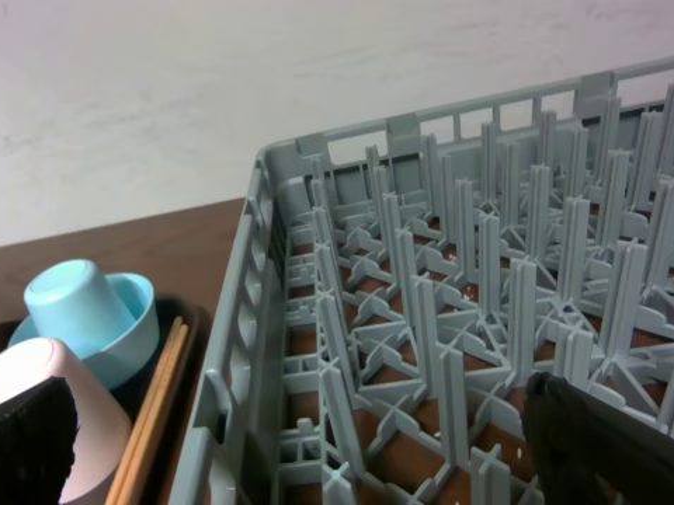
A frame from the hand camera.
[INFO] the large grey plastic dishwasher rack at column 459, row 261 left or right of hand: Right
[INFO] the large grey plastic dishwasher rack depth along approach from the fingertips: 0.269 meters
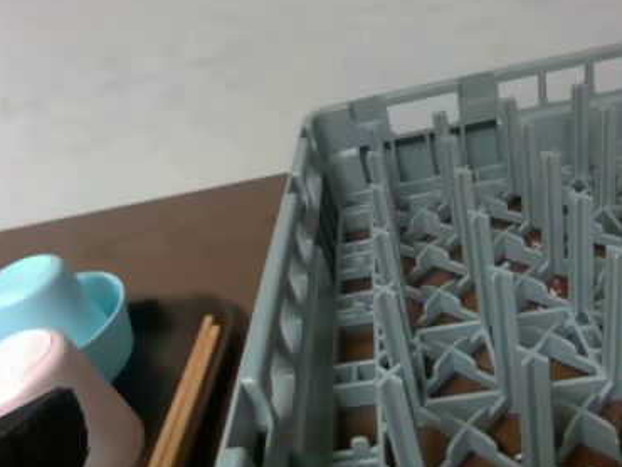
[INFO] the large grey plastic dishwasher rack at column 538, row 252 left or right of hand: Right
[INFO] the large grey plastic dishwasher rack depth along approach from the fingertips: 0.273 meters
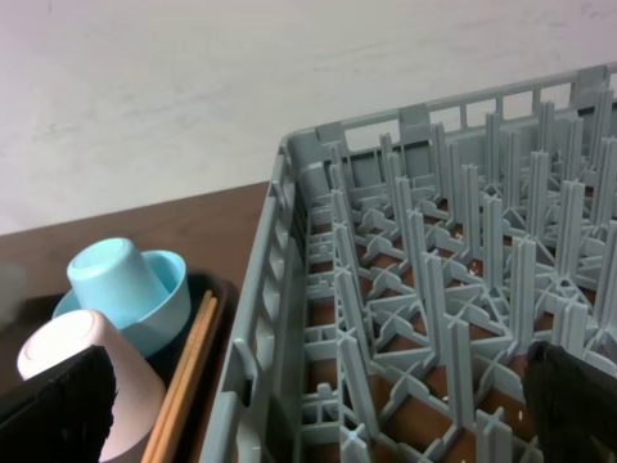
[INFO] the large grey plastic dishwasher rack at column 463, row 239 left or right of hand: Right
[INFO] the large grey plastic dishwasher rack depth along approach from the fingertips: 0.274 meters
